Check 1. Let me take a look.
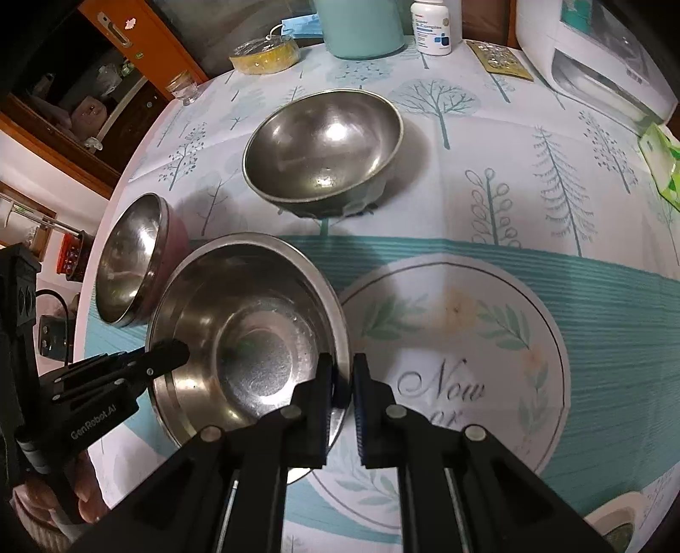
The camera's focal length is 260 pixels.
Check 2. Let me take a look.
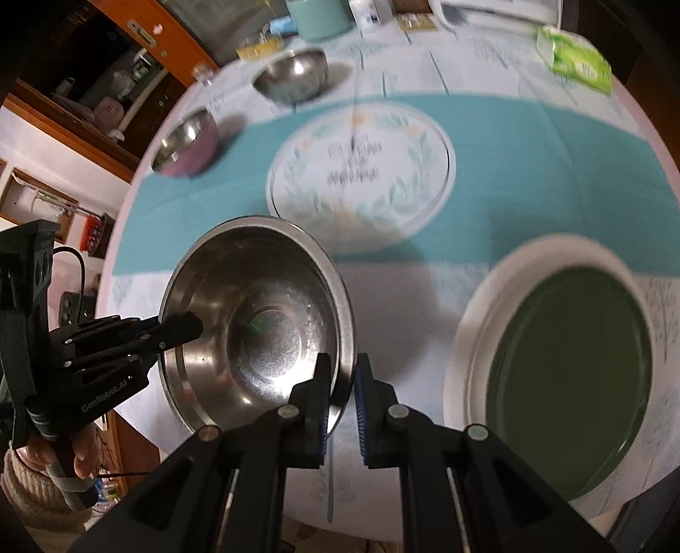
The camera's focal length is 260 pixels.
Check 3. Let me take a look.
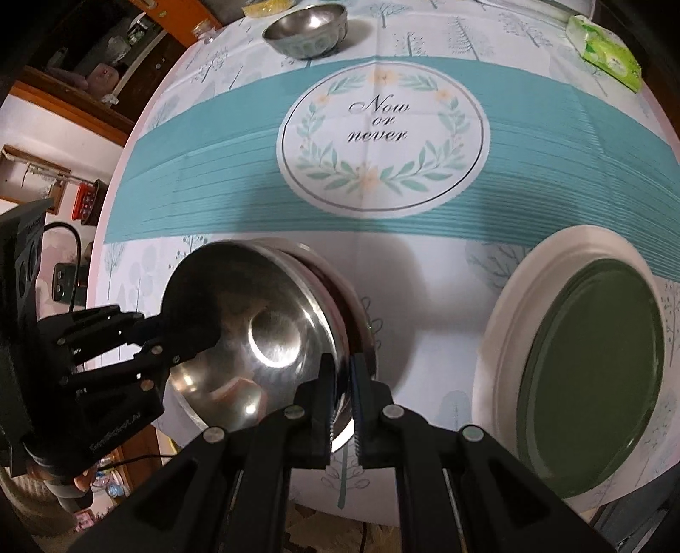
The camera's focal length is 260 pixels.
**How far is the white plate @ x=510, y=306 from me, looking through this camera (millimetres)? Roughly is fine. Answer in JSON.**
{"answer_mm": 142}

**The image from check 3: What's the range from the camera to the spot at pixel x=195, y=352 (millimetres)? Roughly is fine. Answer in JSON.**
{"answer_mm": 133}

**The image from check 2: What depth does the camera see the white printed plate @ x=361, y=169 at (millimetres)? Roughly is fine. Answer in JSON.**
{"answer_mm": 237}

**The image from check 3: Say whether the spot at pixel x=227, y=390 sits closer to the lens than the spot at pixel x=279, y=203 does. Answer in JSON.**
{"answer": true}

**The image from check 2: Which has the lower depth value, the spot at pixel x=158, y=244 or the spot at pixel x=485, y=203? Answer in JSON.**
{"answer": "spot at pixel x=485, y=203"}

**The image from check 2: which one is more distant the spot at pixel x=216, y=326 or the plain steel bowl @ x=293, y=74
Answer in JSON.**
{"answer": "plain steel bowl @ x=293, y=74"}

